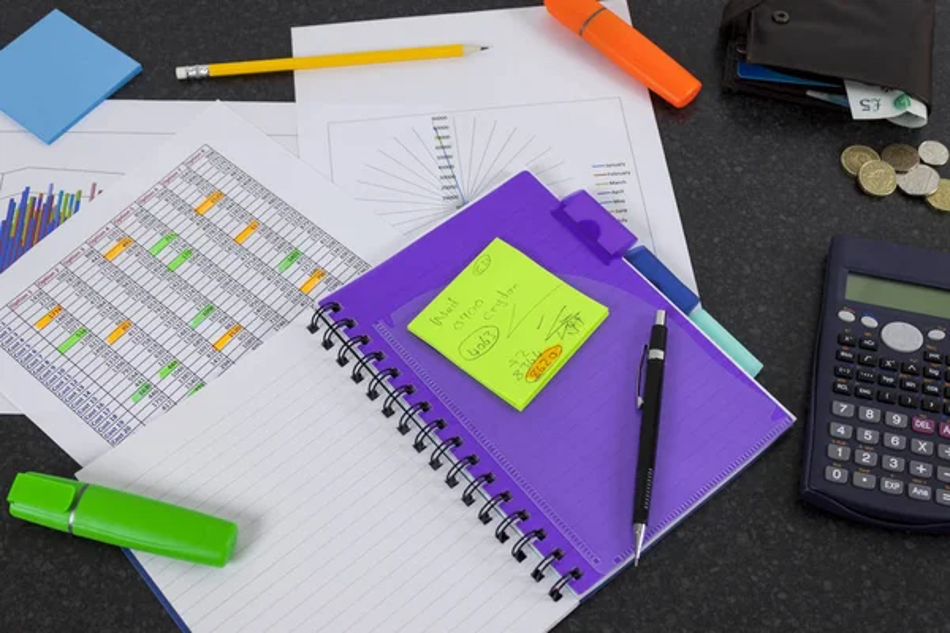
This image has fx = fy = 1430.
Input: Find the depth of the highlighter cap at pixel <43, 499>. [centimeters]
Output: 70.5 centimeters.
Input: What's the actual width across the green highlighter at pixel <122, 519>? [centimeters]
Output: 2.6 centimeters.
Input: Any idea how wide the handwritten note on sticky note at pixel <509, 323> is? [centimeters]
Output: 8.0 centimeters.
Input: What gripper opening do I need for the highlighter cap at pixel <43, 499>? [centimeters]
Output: 2.5 centimeters.
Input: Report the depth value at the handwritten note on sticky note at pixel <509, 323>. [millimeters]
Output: 762 millimeters.
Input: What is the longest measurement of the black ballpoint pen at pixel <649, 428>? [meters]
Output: 0.130 meters.
